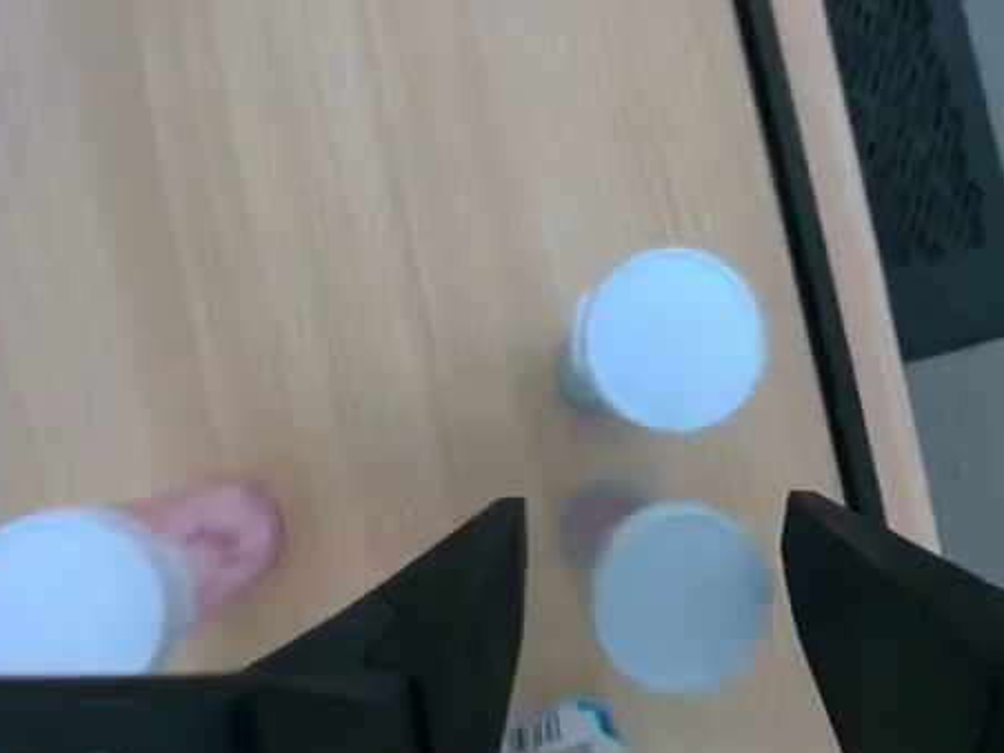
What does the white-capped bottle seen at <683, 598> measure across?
1.0 inches
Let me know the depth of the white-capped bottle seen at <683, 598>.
3.9 inches
